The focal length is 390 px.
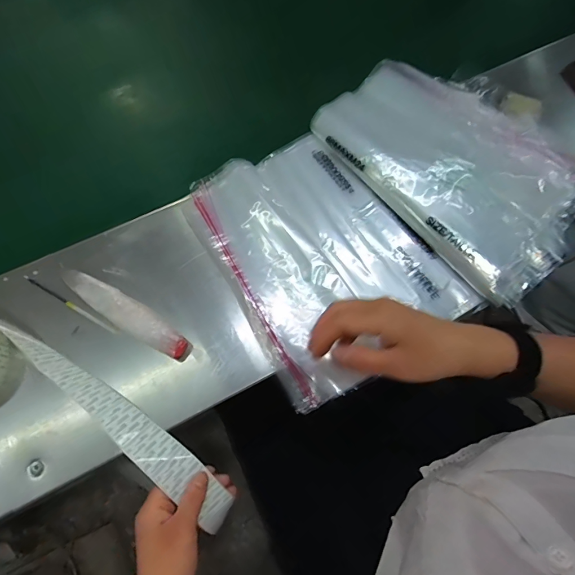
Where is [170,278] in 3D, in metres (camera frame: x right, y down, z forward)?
(-0.130, -0.010, 0.439)

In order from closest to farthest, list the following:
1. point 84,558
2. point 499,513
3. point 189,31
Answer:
point 499,513 < point 189,31 < point 84,558

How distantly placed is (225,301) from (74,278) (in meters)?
0.172

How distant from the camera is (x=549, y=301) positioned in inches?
39.44

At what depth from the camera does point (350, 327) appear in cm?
31.3

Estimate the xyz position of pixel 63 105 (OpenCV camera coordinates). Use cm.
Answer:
(-41.4, -33.6, 74.0)

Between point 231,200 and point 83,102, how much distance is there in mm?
486

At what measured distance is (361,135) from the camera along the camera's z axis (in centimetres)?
47.2

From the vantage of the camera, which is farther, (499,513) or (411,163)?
(411,163)

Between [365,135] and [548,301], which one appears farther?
[548,301]

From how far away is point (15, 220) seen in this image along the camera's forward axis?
0.778 meters

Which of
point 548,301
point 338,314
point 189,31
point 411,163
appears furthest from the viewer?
point 548,301

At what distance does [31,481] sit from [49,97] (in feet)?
2.177

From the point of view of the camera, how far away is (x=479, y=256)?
0.427m

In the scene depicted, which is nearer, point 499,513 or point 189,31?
point 499,513

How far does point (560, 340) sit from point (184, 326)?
353 millimetres

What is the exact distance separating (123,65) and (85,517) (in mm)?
1007

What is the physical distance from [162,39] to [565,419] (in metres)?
0.790

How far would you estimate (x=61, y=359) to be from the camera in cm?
40.6

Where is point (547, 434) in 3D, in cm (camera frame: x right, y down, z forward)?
(17.9, 10.1, 26.4)

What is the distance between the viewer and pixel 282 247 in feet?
1.465

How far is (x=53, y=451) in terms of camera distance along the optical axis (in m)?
0.388

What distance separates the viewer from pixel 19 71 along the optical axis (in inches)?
27.37
